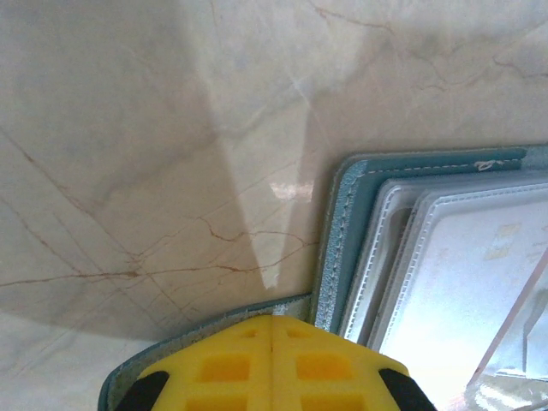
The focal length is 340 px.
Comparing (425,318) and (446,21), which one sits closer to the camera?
(446,21)

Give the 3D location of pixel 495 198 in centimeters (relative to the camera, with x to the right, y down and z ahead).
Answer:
(5.6, -0.2, 8.2)

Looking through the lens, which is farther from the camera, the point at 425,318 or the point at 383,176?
the point at 425,318

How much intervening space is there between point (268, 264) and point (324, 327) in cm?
2.7

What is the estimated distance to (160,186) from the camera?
0.064m

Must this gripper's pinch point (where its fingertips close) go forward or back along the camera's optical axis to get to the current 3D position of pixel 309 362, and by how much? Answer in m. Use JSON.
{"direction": "back", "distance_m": 0.022}

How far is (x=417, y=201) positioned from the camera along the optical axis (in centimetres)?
7.7

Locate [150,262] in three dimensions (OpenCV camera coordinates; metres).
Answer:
(-0.025, 0.012, 0.072)

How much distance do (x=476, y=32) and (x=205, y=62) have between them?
0.058 m

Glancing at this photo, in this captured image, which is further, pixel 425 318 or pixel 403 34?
pixel 425 318

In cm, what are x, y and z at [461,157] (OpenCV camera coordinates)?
(4.8, -1.2, 8.4)

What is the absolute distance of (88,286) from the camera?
7.0 centimetres

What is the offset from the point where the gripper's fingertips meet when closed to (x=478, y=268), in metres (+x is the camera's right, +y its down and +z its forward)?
(0.059, -0.018, 0.002)

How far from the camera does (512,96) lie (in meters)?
0.083

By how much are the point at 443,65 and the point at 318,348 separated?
66 mm

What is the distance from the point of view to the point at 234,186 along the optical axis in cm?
7.0

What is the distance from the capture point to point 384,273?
0.282 feet

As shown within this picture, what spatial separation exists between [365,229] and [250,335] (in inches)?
1.46

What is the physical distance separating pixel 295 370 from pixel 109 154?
5.2 centimetres

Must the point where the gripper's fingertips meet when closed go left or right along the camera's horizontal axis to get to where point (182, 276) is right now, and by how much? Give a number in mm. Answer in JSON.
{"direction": "left", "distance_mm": 20}

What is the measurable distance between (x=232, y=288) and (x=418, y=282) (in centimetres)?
4.8

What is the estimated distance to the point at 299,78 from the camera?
0.207ft

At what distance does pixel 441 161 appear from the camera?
82mm

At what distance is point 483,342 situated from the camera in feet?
0.428

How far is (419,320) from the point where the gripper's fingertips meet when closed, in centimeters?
4.4
